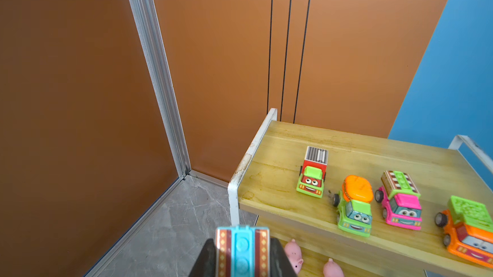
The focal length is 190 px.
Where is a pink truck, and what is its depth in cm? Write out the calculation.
Position in the image: (398, 194)
Endpoints: (398, 171), (398, 226)
Size in the image = 226 − 171 = 55 px
Actual size ≈ 5.4 cm
Distance from the camera = focal length × actual size ÷ size in the image = 190 × 5.4 ÷ 55 = 18.7 cm
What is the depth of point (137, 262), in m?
0.502
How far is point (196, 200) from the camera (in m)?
0.653
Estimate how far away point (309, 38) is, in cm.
38.7
